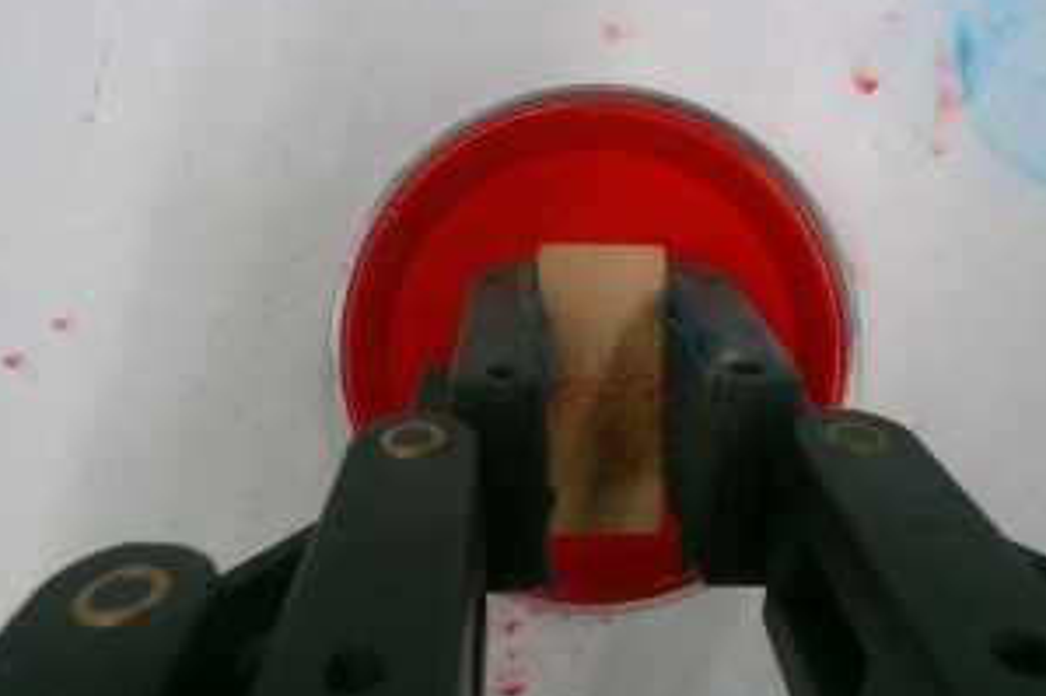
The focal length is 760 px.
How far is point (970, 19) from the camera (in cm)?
11.9
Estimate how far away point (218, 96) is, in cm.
12.9
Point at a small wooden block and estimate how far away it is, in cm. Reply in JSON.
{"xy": [599, 278], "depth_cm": 10.0}
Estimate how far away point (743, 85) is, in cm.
12.2
